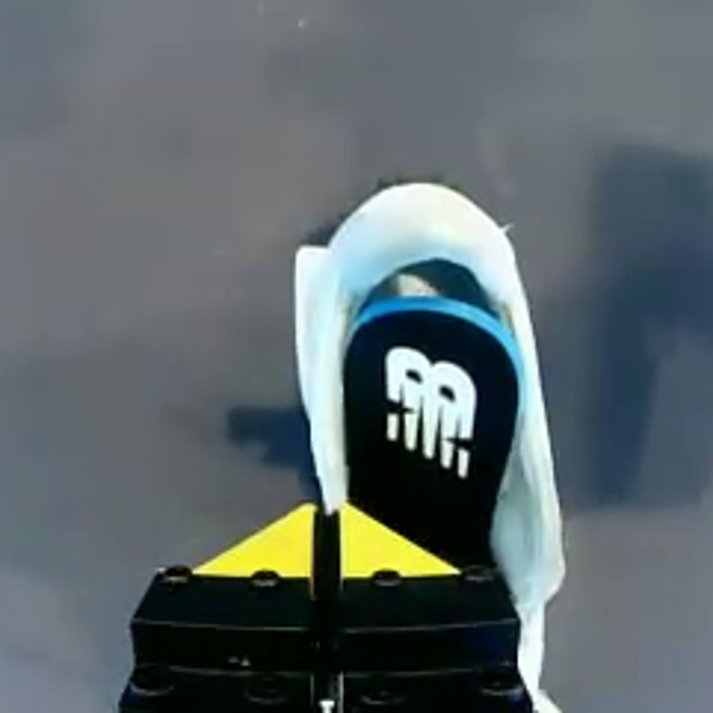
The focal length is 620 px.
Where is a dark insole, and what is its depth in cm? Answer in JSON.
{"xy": [427, 374], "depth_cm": 18.4}
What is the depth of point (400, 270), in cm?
17.6
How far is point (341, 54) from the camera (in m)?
0.283
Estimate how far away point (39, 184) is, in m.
0.280
